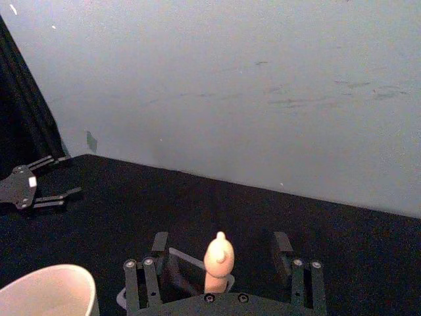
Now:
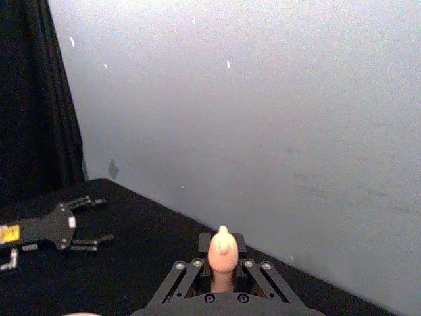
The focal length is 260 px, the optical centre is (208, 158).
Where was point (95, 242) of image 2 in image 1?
[61, 197]
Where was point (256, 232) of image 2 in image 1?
[241, 166]
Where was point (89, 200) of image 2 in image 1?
[51, 159]
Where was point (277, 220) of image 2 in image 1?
[260, 147]
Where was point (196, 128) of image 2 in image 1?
[159, 69]
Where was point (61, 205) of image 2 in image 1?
[19, 168]
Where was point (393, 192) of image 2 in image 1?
[375, 78]
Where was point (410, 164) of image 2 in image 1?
[390, 38]
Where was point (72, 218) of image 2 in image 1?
[33, 178]
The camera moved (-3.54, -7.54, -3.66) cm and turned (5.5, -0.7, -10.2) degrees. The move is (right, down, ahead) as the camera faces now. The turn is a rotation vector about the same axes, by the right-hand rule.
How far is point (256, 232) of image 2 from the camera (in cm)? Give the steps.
Match in image 1: (241, 166)
Lens distortion: small
Corrected for the turn = (241, 166) rotated by (-5.5, 0.7, 10.2) degrees = (240, 197)
Disparity in y = 197 - 232 = -35 px
Pixels from centre = 197 - 158 = 39 px
Depth = (focal length · move down - pixels from centre · move ahead) / disparity = (260 · (-7.54) - 39 · (-3.66)) / (-35) = (-1960.4 - (-142.74)) / (-35) = -1817.66 / (-35) = 51.9 cm
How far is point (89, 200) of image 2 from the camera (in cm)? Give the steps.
Match in image 1: (51, 159)
Lens distortion: small
Corrected for the turn = (51, 159) rotated by (-5.5, 0.7, 10.2) degrees = (55, 156)
Disparity in y = 156 - 200 = -44 px
Pixels from centre = 156 - 158 = -2 px
Depth = (focal length · move down - pixels from centre · move ahead) / disparity = (260 · (-7.54) - (-2) · (-3.66)) / (-44) = (-1960.4 - 7.32) / (-44) = -1967.72 / (-44) = 44.7 cm
